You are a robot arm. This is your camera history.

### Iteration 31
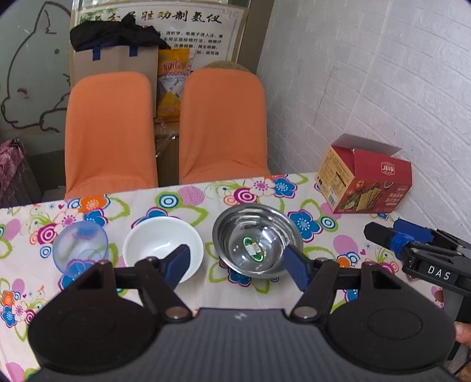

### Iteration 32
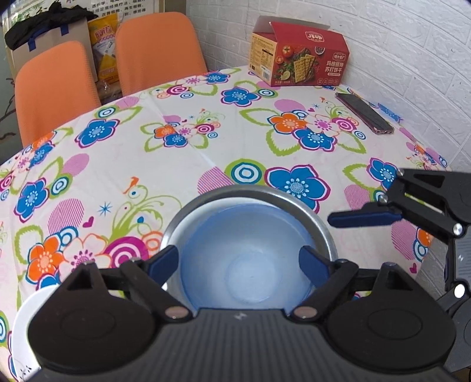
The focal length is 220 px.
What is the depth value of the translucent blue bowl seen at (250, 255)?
16.1 cm.
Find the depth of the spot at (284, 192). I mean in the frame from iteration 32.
20.2 cm.
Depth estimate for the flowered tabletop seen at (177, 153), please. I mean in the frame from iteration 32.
29.2 cm.
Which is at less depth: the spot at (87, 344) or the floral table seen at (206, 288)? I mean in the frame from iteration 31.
The spot at (87, 344).
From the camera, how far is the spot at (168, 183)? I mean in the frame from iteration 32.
25.8 cm.
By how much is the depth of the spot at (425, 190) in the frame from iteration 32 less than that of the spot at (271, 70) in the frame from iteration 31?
92.7 cm.
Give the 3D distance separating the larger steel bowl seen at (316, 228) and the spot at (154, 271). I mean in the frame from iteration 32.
12.9 cm.
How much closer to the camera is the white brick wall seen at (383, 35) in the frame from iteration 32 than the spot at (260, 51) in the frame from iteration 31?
74.4 cm.
